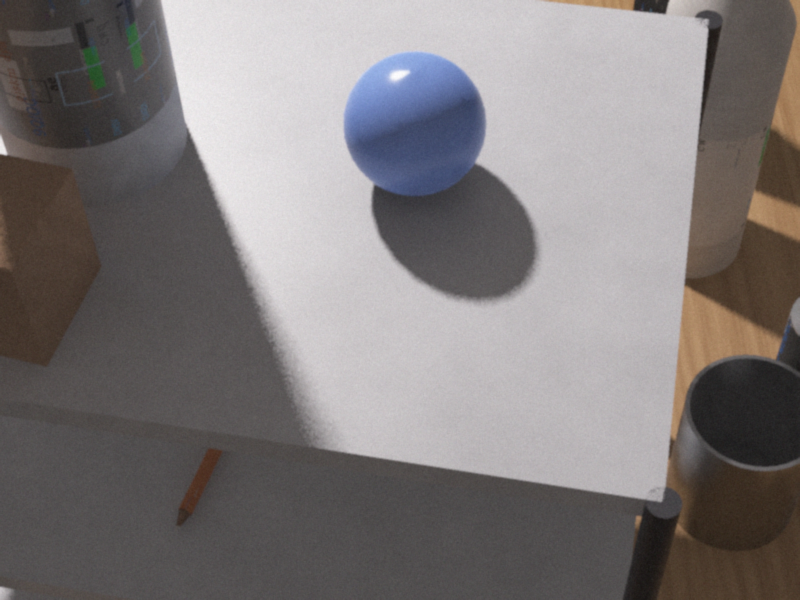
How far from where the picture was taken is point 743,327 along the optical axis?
3.603ft

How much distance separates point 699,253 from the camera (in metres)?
1.105

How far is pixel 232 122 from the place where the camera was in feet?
2.328

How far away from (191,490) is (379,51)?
0.261 metres

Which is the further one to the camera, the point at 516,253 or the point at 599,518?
the point at 599,518

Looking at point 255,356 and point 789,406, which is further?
point 789,406

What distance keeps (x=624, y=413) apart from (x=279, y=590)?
246 millimetres

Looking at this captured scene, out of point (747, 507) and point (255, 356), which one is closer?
point (255, 356)

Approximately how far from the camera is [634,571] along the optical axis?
61.2 cm

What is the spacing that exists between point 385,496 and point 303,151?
0.680 feet

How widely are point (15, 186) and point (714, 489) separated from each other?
0.527 metres

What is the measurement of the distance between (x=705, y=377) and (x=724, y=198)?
0.170 meters

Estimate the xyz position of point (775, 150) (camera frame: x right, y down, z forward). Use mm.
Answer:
(321, -128, 1212)

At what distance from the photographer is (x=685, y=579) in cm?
96.9

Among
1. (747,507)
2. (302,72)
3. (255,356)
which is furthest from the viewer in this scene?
(747,507)

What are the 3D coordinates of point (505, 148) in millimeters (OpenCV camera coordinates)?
(52, -74, 695)

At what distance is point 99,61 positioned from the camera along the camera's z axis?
61.1 centimetres

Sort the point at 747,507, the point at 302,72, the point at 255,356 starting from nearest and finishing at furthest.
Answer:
the point at 255,356
the point at 302,72
the point at 747,507

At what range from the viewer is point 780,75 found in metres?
0.979

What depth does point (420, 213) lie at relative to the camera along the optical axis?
0.670 meters

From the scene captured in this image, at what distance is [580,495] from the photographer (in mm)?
580

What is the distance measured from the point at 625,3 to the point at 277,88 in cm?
68.9

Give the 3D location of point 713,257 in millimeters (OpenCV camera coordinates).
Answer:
(246, -33, 1112)
